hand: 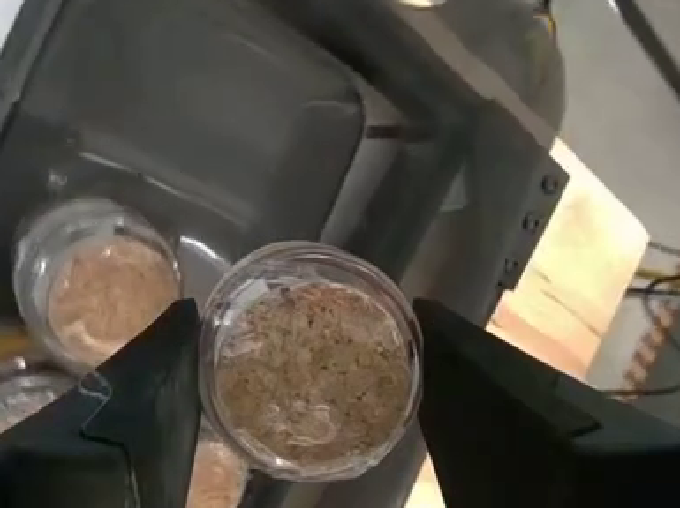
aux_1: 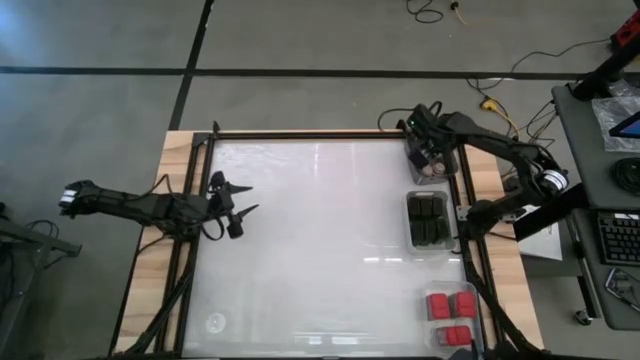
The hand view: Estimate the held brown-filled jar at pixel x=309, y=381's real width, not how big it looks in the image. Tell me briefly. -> 0.035 metres wide.
